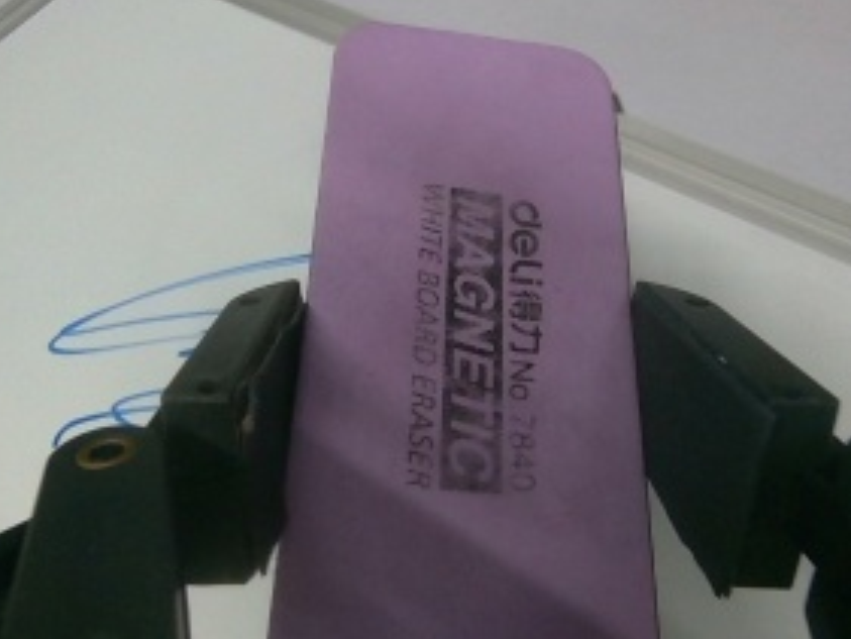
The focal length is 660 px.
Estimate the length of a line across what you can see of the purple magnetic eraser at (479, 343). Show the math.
Physical span: about 4.4 cm
Edges: (304, 343), (631, 343)
Span in pixels = 631 - 304 = 327 px
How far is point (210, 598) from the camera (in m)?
0.155
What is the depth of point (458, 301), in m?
0.090
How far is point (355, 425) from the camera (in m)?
0.084
